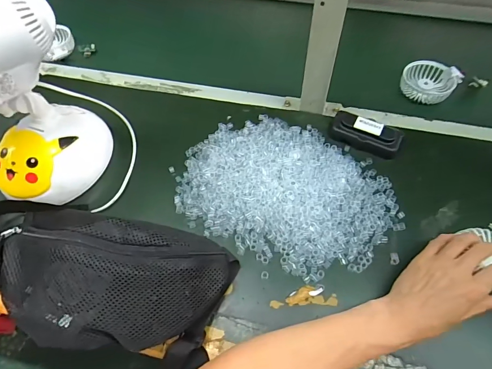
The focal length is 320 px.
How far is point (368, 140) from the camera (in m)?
0.495
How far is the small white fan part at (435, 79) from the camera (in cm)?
61.2
